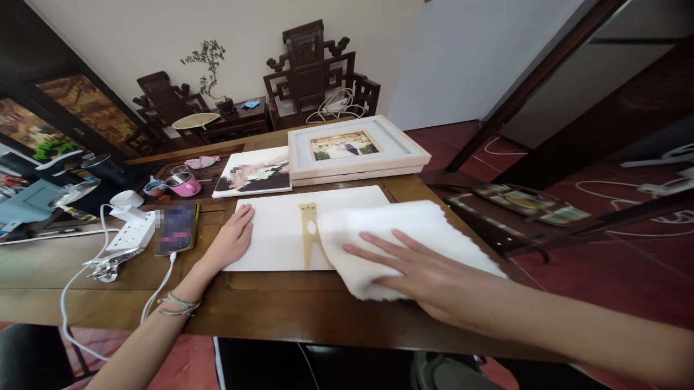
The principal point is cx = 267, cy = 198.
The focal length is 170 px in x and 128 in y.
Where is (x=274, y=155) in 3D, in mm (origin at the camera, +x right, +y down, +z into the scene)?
(21, -172, 521)

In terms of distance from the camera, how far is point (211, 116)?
1.130m

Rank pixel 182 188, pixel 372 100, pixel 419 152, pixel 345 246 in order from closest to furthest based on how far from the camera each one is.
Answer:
pixel 345 246 < pixel 419 152 < pixel 182 188 < pixel 372 100

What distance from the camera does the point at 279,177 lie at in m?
0.436

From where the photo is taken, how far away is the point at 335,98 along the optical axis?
1.212 metres

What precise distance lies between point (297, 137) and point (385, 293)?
479 millimetres

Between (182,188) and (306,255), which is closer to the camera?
(306,255)

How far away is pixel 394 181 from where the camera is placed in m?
0.364

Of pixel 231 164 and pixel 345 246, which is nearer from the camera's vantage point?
pixel 345 246

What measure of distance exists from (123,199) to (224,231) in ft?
1.501

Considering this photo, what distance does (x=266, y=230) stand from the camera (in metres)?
0.326

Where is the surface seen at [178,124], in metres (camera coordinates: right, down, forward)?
(-0.547, -0.604, 1.059)

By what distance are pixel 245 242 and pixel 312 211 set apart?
0.481 feet

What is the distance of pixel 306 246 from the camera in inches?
11.16

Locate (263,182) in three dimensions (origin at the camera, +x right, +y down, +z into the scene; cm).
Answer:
(-1.0, -5.5, 43.6)

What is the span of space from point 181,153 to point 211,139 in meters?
0.455

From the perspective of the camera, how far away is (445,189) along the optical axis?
0.687 metres

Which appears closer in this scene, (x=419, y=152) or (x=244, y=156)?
(x=419, y=152)

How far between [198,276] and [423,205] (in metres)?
0.353

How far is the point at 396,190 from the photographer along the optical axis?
343 millimetres

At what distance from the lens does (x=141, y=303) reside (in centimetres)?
29.1

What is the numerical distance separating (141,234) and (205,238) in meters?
0.157

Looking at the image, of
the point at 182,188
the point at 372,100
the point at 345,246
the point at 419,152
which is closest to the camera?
the point at 345,246
